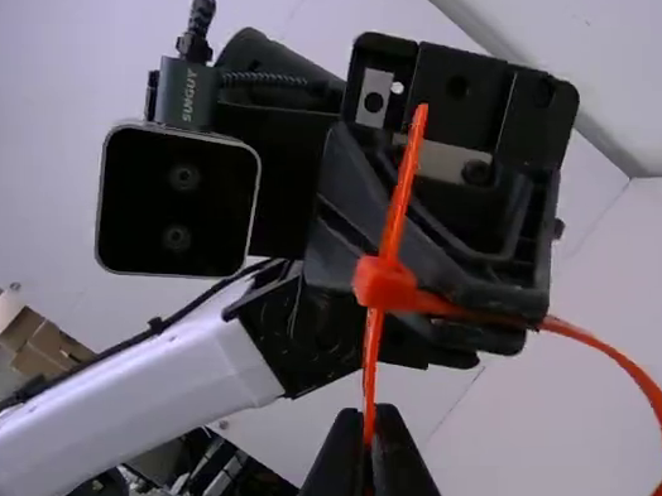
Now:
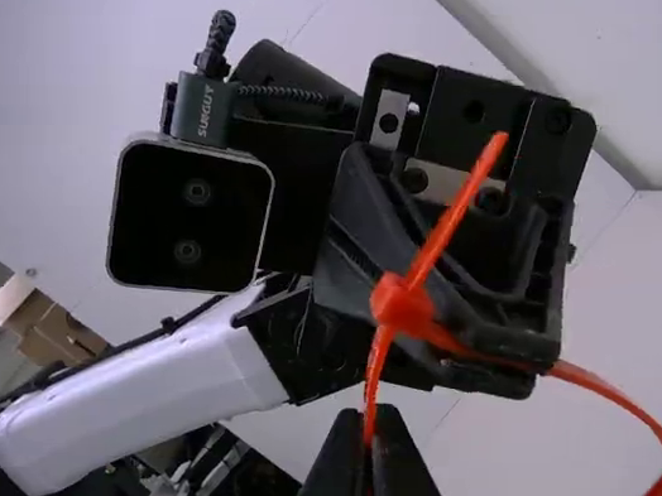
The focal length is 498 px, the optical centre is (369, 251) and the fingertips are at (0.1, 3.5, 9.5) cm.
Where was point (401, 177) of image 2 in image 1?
[388, 153]
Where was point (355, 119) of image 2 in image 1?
[340, 101]
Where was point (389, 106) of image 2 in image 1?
[374, 85]
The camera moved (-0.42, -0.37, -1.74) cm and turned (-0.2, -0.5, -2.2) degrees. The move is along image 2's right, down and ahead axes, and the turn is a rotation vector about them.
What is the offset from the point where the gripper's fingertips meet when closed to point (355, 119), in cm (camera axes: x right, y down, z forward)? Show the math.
In image 1: (340, 101)
Lens distortion: small
With the camera's turn undone = (340, 101) rotated by (0.2, 0.5, 2.2) degrees = (350, 98)
Shift in y = 98 - 119 = -21 px
Pixels from centre = 98 - 251 = -153 px
Depth = (focal length · move down - pixels from centre · move ahead) / shift = (498 · (-0.37) - (-153) · (-1.74)) / (-21) = (-184.26 - 266.22) / (-21) = -450.48 / (-21) = 21.5 cm
Right of the camera = (x - centre x) · depth / focal length = (355 - 369) · 21.5 / 498 = -0.6 cm
Down from the camera = (y - centre y) · depth / focal length = (119 - 251) · 21.5 / 498 = -5.7 cm
Offset = (right, down, depth) - fingertips = (-0.6, -5.7, 21.5) - (0.1, 3.5, 9.5) = (-0.7, -9.2, 12.0) cm
Between the fingers? no
